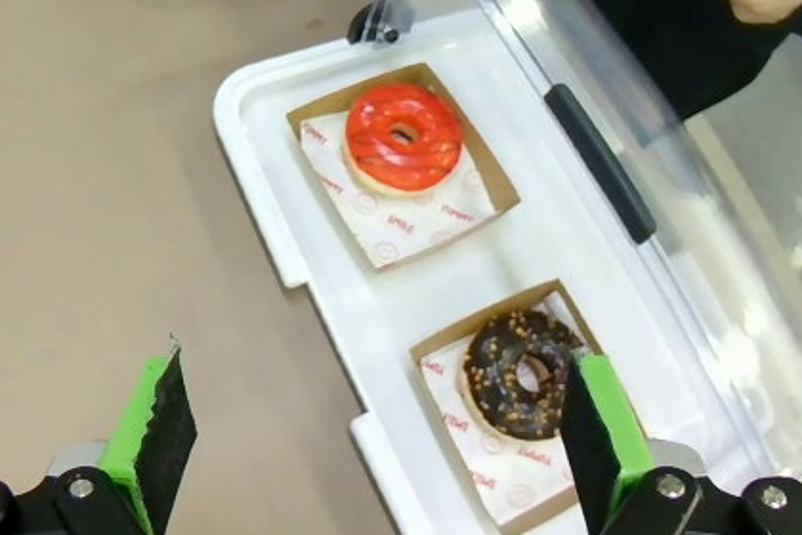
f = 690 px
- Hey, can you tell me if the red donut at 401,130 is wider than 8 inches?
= no
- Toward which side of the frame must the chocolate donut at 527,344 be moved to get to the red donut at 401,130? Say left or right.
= left
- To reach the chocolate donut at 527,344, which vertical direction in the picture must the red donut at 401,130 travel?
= down
